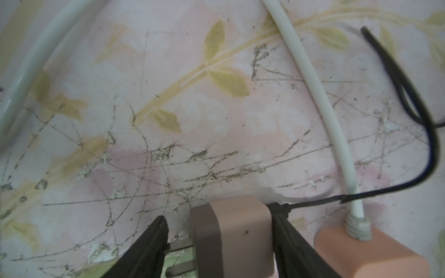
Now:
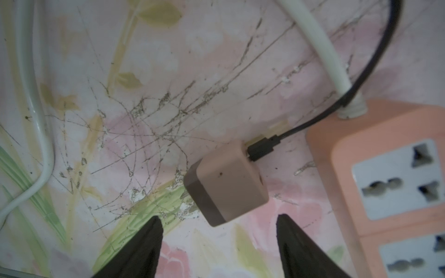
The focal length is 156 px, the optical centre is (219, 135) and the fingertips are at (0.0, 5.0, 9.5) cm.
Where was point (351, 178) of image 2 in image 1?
out of view
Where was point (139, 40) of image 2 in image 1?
[198, 91]
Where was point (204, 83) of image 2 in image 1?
[245, 158]
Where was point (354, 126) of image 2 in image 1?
[367, 252]
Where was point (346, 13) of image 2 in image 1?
[362, 154]
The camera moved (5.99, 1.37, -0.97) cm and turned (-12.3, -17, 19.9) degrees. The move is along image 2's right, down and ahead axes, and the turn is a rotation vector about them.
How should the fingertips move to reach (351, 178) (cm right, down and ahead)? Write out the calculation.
Same point in image 1: out of view, so can't triangulate
Depth: about 7.9 cm
Right of the camera = (x - centre x) * depth / focal length = (351 - 219) * 7.9 / 156 = 6.7 cm
Down from the camera = (y - centre y) * depth / focal length = (178 - 135) * 7.9 / 156 = 2.2 cm
Offset = (right, down, depth) - fingertips = (6.7, 2.2, 7.9) - (0.0, 5.0, 9.5) = (6.7, -2.8, -1.6) cm
Between the fingers? no
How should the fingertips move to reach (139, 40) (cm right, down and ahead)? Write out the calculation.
Same point in image 1: (198, 91)
Lens distortion: small
Corrected for the turn = (198, 91) rotated by (12.3, 17, -19.9) degrees = (223, 56)
Parallax in x = 223 - 139 = 84 px
Pixels from centre = 223 - 219 = 4 px
Depth = (focal length * move right - pixels from centre * move ahead) / parallax = (156 * 5.99 - 4 * (-0.97)) / 84 = (934.44 - (-3.88)) / 84 = 938.32 / 84 = 11.2 cm
Right of the camera: about -5.8 cm
Down from the camera: about -6.4 cm
Offset = (right, down, depth) - fingertips = (-5.8, -6.4, 11.2) - (0.0, 5.0, 9.5) = (-5.8, -11.4, 1.7) cm
Between the fingers? no
